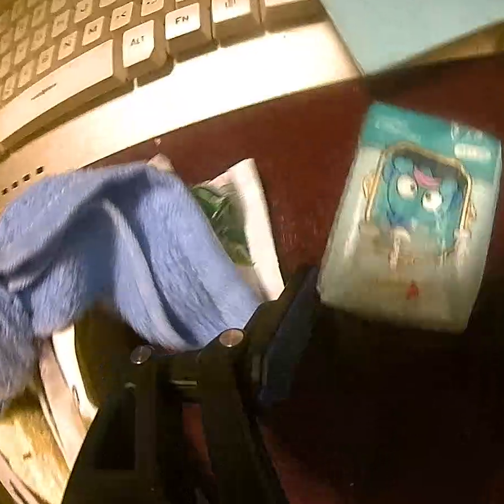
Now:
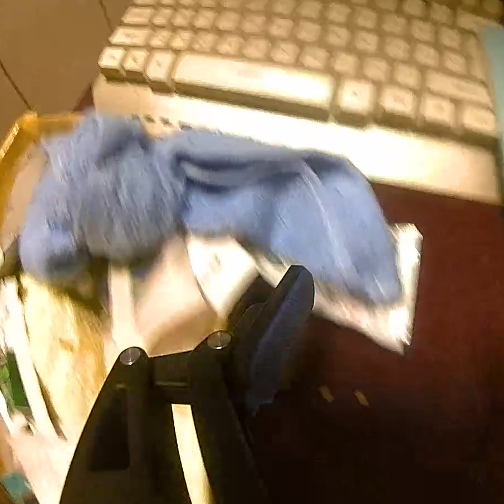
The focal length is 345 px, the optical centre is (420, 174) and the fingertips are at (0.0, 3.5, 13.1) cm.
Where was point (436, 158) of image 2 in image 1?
[251, 62]
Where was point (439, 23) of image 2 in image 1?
out of view
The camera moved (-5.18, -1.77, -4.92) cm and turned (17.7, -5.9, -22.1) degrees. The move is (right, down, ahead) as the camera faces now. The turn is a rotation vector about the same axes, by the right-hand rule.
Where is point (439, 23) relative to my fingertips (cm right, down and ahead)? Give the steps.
Match in image 1: out of view, so can't triangulate
Depth by eye ≈ 21.0 cm
Right of the camera ≈ 1.2 cm
Down from the camera ≈ -9.9 cm
Offset = (right, down, depth) - fingertips = (1.2, -9.9, 21.0) - (0.0, 3.5, 13.1) = (1.2, -13.4, 7.9) cm
Between the fingers? no
